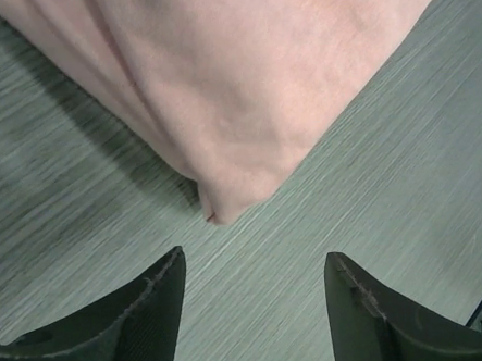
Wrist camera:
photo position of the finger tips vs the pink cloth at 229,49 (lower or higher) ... lower
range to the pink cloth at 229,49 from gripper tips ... 69 mm
